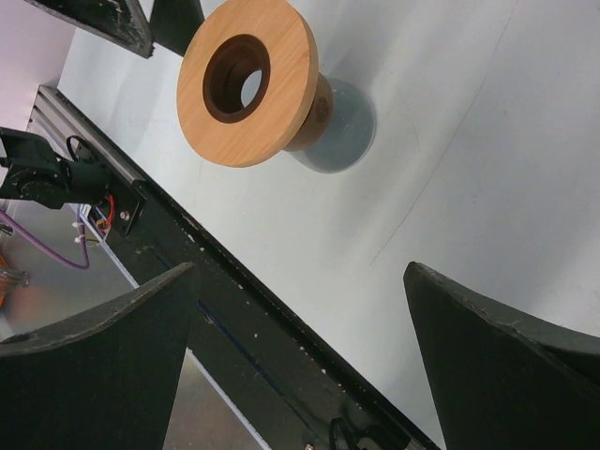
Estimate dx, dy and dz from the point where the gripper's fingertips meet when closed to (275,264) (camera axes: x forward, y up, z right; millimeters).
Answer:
(260, -25, -31)

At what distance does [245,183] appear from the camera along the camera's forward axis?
433mm

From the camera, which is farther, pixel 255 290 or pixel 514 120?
pixel 255 290

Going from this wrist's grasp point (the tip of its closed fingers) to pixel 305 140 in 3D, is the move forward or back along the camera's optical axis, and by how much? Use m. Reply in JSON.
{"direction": "forward", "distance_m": 0.138}

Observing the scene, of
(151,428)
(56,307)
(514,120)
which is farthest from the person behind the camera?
(56,307)

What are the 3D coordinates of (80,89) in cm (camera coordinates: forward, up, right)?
(63.3, 24.1, -39.1)

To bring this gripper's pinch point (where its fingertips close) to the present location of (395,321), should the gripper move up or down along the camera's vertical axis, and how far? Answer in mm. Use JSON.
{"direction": "down", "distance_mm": 70}

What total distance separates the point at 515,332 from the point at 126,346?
0.090m

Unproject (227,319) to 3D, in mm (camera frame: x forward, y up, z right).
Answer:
(443, -111, -93)

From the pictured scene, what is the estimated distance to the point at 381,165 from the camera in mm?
347

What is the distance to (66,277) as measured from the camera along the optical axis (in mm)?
644

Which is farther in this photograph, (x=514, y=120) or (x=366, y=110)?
(x=366, y=110)

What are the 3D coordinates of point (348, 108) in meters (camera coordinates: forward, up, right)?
(0.365, 0.119, 0.044)

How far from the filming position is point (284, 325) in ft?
1.325

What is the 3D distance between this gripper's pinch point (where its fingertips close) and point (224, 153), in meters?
0.138

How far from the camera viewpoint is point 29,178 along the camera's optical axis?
0.451m

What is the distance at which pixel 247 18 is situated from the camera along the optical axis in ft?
0.817

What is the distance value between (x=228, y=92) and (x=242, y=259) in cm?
21.7

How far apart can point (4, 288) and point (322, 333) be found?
68.2cm

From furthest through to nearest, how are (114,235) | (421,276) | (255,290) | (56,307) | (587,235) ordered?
(56,307) > (114,235) > (255,290) > (587,235) > (421,276)

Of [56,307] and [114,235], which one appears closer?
[114,235]

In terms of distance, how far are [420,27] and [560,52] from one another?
4.51 inches

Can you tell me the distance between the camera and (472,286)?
30.4cm

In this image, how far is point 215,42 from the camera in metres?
0.263

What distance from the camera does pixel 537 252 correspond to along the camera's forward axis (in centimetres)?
28.0

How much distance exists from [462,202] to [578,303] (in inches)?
4.36

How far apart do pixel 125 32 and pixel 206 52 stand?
55mm
